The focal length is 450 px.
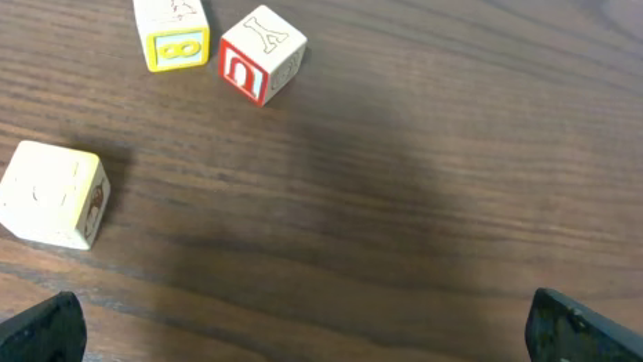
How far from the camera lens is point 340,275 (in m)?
0.204

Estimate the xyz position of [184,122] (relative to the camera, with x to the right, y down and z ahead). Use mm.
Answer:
(-67, -28, 212)

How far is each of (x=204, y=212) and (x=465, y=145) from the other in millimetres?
146

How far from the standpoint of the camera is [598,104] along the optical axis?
29.5cm

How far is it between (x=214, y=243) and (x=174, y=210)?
2.3 cm

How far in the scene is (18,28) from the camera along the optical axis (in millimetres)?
209

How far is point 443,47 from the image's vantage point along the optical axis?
0.915ft

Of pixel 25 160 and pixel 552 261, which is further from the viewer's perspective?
pixel 552 261

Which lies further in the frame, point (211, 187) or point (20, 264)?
point (211, 187)

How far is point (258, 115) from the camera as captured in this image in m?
0.225

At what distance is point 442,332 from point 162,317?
4.80 inches

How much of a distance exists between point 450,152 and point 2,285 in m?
0.217

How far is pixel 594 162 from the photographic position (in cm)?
27.3

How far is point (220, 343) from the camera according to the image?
179mm

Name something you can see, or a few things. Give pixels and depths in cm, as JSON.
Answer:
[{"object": "pale cube", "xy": [51, 194], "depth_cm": 15.3}, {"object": "yellow-edged cube", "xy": [170, 22], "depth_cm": 19.8}, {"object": "red-edged cube", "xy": [261, 54], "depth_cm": 20.2}]

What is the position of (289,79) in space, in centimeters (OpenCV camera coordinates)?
(-1.7, -5.3, 23.3)

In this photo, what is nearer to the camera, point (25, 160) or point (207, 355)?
point (25, 160)

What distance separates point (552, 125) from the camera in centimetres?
27.6
